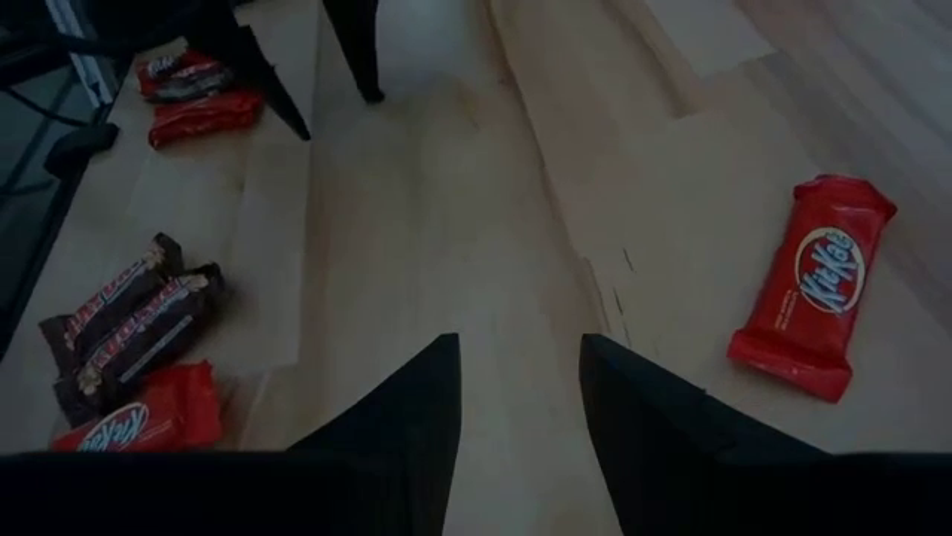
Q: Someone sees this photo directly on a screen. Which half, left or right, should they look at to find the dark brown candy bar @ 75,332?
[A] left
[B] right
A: [A] left
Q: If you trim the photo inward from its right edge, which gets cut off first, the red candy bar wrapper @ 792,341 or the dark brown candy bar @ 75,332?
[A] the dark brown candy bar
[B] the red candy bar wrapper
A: [B] the red candy bar wrapper
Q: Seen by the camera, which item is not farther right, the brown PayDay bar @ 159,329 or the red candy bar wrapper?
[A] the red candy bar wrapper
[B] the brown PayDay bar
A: [B] the brown PayDay bar
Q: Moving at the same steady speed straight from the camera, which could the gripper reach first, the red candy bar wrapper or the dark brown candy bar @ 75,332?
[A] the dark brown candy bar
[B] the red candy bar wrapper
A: [B] the red candy bar wrapper
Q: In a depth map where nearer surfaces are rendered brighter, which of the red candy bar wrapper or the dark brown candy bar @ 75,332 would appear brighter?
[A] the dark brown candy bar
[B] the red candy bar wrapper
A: [B] the red candy bar wrapper
